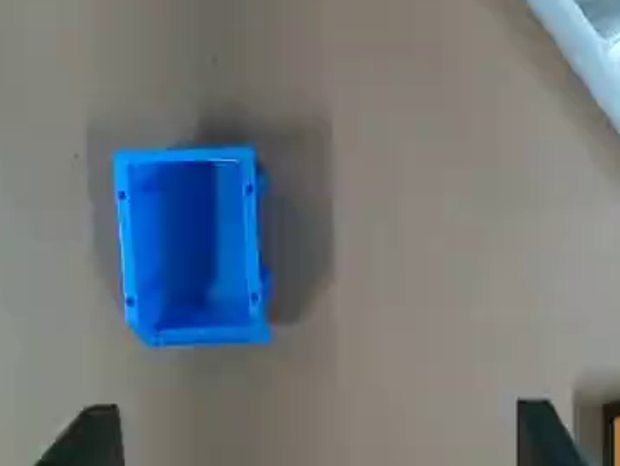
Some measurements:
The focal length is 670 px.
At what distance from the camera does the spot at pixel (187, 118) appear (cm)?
About 61.3 centimetres from the camera.
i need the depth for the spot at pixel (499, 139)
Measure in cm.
It's roughly 59.6 centimetres from the lens.
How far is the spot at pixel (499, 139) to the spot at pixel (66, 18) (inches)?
~16.0 inches
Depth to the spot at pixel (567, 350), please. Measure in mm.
Estimated at 629 millimetres.
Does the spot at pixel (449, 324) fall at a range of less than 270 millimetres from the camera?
No
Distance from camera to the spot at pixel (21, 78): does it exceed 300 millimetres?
Yes
